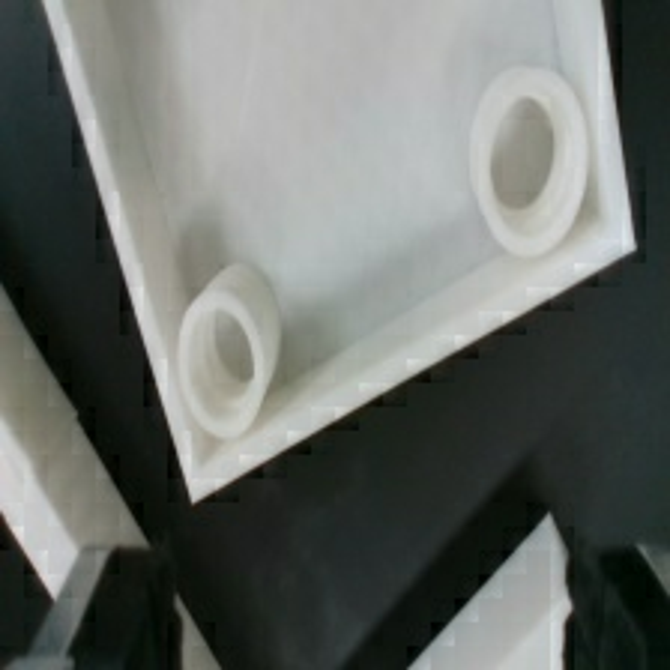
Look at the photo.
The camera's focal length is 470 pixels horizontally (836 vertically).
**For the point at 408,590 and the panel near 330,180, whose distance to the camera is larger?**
the point at 408,590

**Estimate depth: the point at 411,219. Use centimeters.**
around 18cm

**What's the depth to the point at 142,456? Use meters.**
around 0.22m

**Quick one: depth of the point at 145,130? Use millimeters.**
around 190mm

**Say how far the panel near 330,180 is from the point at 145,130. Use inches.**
around 3in

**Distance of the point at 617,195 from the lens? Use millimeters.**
around 148mm

